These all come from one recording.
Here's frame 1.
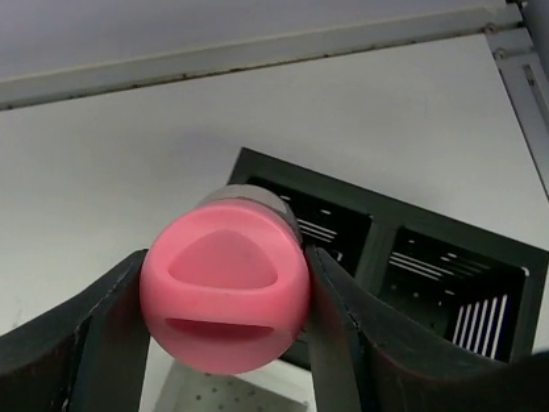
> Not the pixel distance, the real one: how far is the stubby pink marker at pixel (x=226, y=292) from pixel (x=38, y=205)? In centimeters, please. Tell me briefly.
Best guess: 35.4cm.
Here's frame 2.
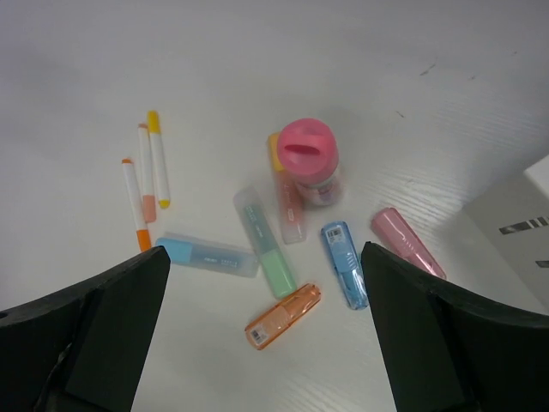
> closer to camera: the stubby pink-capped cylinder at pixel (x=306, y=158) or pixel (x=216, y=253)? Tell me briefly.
The stubby pink-capped cylinder at pixel (x=306, y=158), I think.
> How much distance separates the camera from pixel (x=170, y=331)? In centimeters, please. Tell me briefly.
Looks like 36.1cm.
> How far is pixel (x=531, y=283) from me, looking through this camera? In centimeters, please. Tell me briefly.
27.9cm, roughly.
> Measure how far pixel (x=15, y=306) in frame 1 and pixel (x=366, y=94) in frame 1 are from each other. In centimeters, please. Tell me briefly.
Approximately 34.7cm.
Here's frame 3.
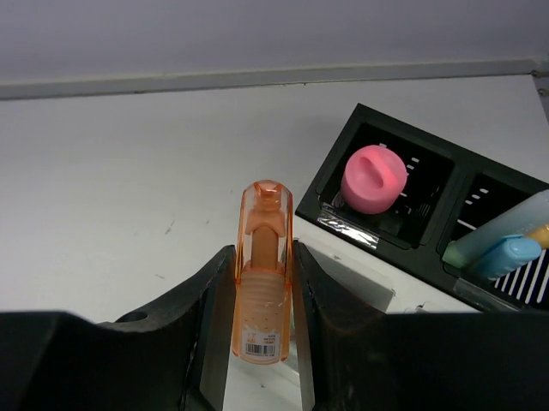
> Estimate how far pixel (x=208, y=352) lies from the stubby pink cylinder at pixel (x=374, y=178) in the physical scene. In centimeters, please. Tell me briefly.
Somewhere around 17.2cm.
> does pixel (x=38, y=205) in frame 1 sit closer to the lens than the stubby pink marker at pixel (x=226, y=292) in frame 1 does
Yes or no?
no
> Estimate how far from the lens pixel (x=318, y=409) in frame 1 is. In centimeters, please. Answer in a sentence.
Its depth is about 12.1cm.
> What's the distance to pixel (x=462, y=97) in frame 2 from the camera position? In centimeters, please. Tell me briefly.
About 33.0cm from the camera.
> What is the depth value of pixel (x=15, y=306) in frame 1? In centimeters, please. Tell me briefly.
Maybe 40.1cm.
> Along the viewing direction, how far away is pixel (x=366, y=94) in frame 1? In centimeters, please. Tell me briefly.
Maybe 47.2cm.
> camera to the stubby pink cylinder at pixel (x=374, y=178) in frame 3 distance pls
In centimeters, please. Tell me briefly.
22.3cm, roughly.
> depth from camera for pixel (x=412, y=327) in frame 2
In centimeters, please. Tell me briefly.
9.5cm from the camera.
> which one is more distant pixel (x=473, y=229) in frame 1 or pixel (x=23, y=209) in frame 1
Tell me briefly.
Looks like pixel (x=23, y=209) in frame 1.
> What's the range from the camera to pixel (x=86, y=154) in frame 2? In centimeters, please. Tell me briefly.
Roughly 42.8cm.
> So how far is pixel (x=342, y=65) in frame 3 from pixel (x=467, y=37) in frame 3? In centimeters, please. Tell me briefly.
Best guess: 15.9cm.
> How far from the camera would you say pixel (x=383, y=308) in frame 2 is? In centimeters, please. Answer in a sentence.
I'd say 12.1cm.
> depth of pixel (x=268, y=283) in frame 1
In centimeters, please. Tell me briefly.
Estimated at 12.8cm.
